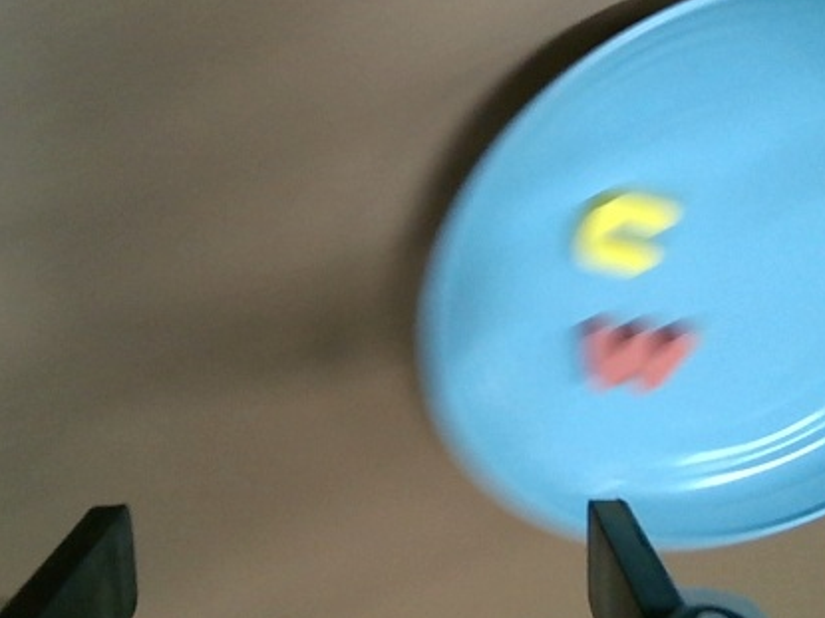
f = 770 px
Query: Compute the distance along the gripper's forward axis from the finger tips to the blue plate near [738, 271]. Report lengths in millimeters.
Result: Around 86 mm.
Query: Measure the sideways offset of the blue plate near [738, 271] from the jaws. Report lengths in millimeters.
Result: Right 116 mm.
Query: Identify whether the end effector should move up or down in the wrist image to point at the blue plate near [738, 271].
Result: Up.
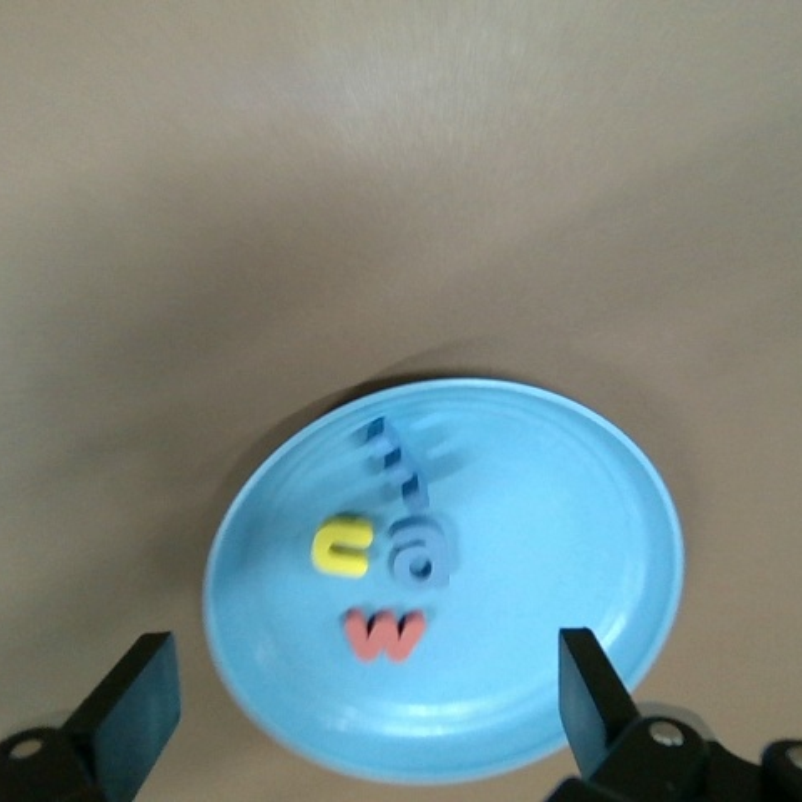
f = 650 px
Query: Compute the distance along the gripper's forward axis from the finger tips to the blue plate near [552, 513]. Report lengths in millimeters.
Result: Around 115 mm.
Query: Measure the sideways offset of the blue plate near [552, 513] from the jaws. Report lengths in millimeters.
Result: Right 72 mm.
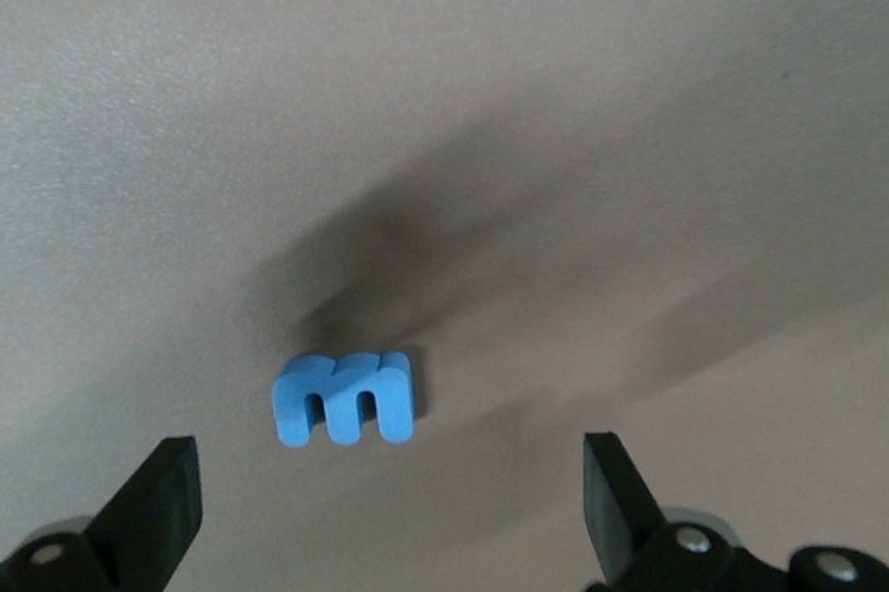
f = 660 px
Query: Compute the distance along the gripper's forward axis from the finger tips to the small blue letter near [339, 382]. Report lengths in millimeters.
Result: Around 5 mm.
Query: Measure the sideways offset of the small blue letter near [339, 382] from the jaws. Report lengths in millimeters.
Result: Left 14 mm.
